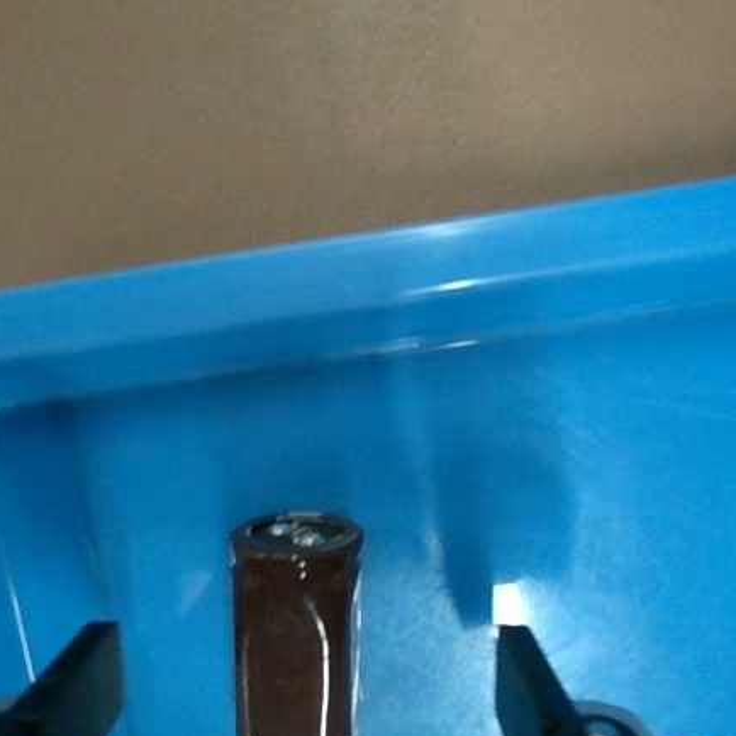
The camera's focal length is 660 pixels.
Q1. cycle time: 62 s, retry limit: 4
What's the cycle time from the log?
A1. 62 s

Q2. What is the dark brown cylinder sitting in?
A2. a blue plastic tray

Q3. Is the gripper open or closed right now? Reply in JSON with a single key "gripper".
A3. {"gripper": "open"}

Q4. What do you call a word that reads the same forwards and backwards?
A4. It's called a palindrome.

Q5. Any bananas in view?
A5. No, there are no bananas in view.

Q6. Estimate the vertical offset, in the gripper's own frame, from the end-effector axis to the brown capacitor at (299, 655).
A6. up: 1.3 centimeters

